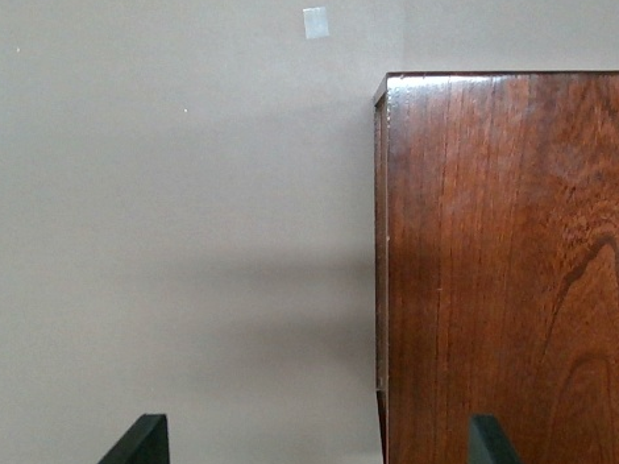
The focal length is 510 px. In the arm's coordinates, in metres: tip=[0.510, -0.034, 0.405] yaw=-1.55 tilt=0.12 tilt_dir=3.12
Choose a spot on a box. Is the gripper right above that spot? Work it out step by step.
Box: pixel (557, 294)
Going straight down, the gripper lands at: (342, 212)
Gap right in the picture ~ 0.158 m
Gap up in the picture ~ -0.027 m
Picture right, in the arm's axes = (cos(yaw), sin(yaw)) = (cos(-1.55), sin(-1.55)) = (0.021, -1.000)
Picture up, in the arm's axes = (-sin(yaw), cos(yaw)) = (1.000, 0.021)
Move = gap right * picture right + gap up * picture up = 0.158 * (0.021, -1.000) + (-0.027) * (1.000, 0.021) = (-0.024, -0.159) m
Goal = tip + move = (0.510, -0.034) + (-0.024, -0.159) = (0.486, -0.193) m
Length of the move = sqrt((-0.024)**2 + (-0.159)**2) = 0.161 m
Lined up (within 0.02 m)? 0.161 >= 0.02, so no
